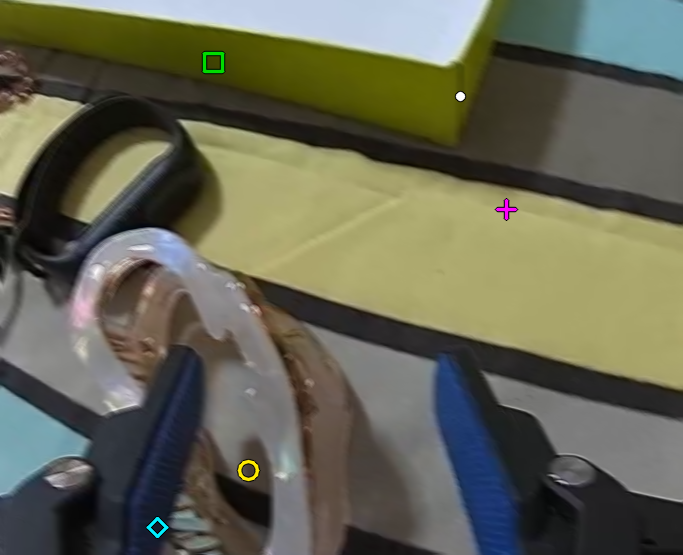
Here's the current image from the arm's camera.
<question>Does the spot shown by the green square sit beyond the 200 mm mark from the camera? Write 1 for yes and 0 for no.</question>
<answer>0</answer>
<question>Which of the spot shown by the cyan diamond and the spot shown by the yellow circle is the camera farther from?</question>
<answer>The spot shown by the yellow circle.</answer>
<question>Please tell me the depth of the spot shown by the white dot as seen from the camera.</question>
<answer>140 mm.</answer>
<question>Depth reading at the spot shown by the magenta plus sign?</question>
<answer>150 mm.</answer>
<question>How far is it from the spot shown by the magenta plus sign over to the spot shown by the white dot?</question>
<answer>33 mm.</answer>
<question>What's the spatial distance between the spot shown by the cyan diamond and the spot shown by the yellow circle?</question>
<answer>54 mm.</answer>
